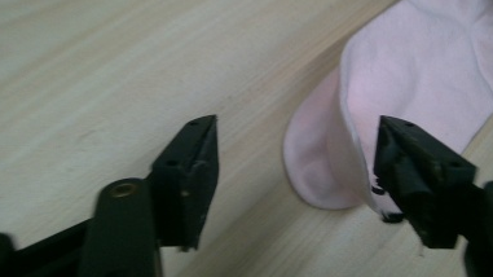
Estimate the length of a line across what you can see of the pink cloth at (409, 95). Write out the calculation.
Real size ~ 8.7 cm
Opposite edges: (353, 36), (460, 150)
Apparent size = sqrt((460 - 353)**2 + (150 - 36)**2) = 156 px
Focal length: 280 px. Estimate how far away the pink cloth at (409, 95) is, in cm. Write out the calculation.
Distance = focal length * real size / apparent size = 280 * 8.7 / 156 = 15.6 cm
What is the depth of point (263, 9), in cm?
16.7
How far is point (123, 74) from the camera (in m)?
0.138
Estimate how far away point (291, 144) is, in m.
0.139
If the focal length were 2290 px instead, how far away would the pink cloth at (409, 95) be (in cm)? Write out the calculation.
Distance = focal length * real size / apparent size = 2290 * 8.7 / 156 = 127.7 cm
